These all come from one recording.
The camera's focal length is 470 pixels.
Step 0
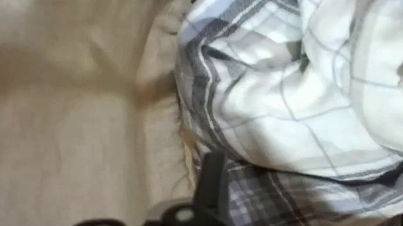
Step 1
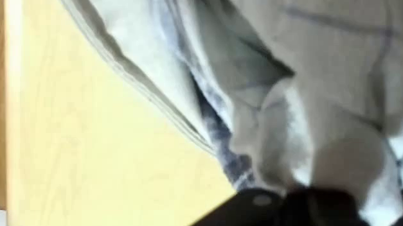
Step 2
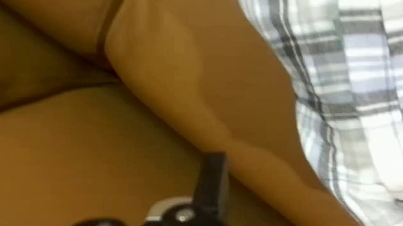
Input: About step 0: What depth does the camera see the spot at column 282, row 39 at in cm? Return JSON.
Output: {"estimate_cm": 27.2}
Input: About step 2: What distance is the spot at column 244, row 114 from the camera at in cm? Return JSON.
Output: {"estimate_cm": 55.5}
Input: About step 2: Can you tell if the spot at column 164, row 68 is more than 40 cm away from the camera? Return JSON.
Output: {"estimate": true}
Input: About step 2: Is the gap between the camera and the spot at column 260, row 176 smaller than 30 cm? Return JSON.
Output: {"estimate": false}
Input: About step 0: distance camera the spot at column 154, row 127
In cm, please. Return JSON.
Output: {"estimate_cm": 30.2}
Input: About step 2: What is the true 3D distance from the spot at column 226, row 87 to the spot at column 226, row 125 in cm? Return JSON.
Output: {"estimate_cm": 4.8}
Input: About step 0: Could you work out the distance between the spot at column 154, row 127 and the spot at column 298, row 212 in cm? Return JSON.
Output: {"estimate_cm": 10.6}
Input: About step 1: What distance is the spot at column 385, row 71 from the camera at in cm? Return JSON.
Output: {"estimate_cm": 12.9}
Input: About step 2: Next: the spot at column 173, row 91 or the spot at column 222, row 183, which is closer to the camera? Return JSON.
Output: {"estimate": "spot at column 222, row 183"}
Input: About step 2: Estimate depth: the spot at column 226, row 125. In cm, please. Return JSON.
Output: {"estimate_cm": 57.4}
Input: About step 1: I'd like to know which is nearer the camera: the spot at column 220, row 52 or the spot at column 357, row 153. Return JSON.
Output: {"estimate": "spot at column 357, row 153"}
